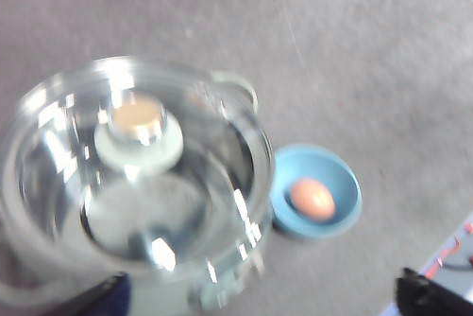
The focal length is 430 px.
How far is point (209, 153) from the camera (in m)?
0.487
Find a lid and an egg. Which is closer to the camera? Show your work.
Lid: at (132, 164), depth ≈ 34.4 cm
Egg: at (311, 196), depth ≈ 50.7 cm
Compare the depths: 34.4 < 50.7
Closer: lid
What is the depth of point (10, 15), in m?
0.626
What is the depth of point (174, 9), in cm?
69.3
